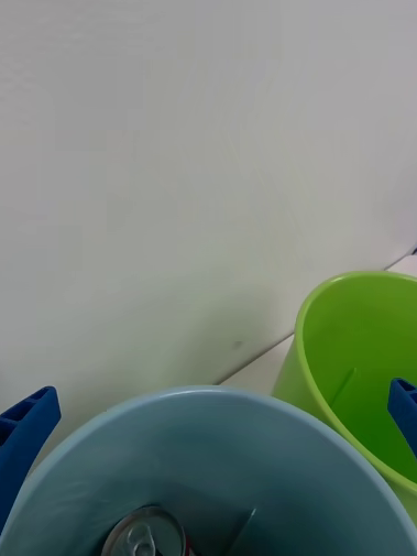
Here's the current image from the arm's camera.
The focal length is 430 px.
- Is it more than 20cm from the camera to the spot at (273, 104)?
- Yes
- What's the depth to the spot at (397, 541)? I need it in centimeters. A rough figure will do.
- 18cm
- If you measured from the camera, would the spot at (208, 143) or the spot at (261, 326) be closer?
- The spot at (208, 143)
